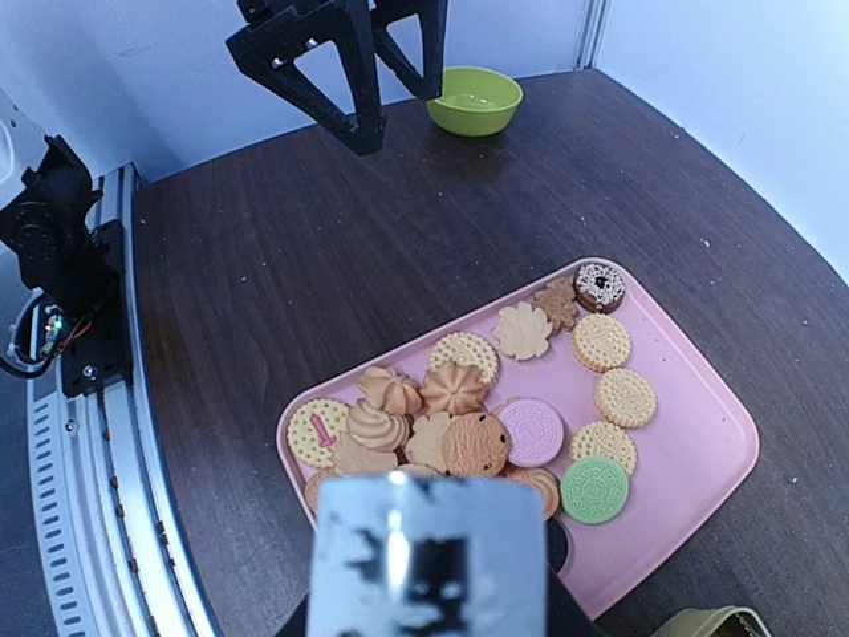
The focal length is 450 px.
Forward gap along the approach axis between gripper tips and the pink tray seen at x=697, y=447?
Roughly 157mm.
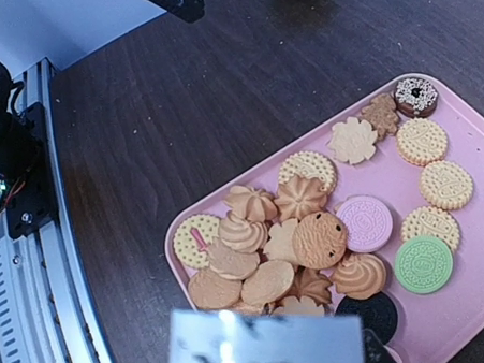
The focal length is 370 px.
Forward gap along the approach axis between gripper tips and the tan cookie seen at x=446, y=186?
Roughly 181mm.
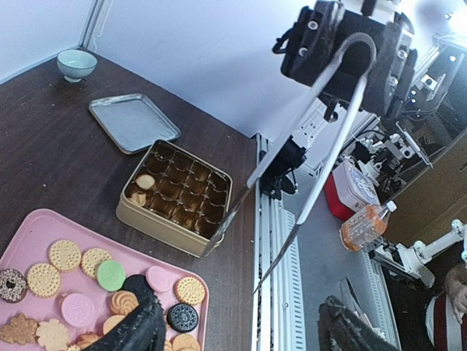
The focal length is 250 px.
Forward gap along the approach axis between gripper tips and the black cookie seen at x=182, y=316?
Roughly 143mm.
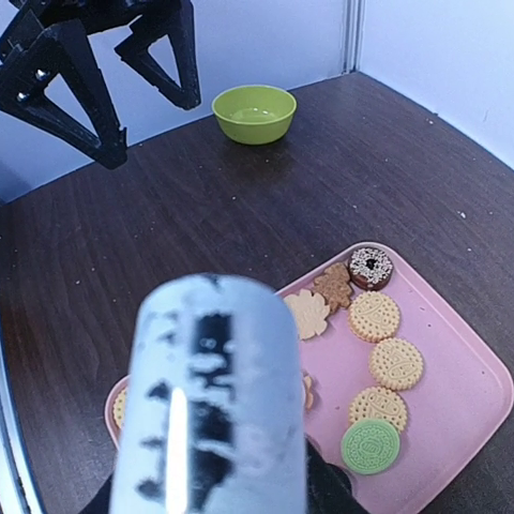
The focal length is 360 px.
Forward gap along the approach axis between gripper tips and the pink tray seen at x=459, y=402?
Roughly 109mm.
